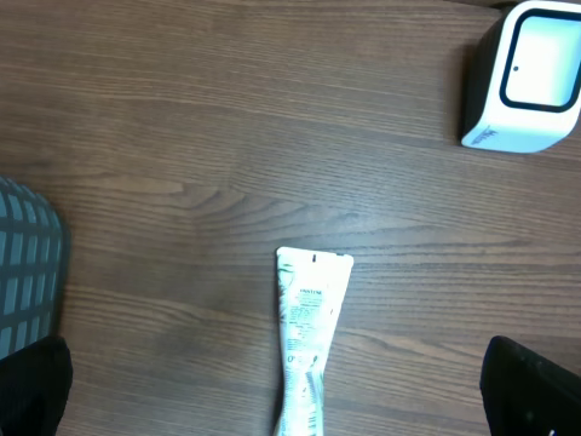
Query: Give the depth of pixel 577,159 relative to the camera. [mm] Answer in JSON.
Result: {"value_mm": 441}
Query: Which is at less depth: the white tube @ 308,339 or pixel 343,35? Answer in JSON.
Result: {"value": "white tube @ 308,339"}
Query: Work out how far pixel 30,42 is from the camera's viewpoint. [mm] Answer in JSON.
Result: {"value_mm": 420}
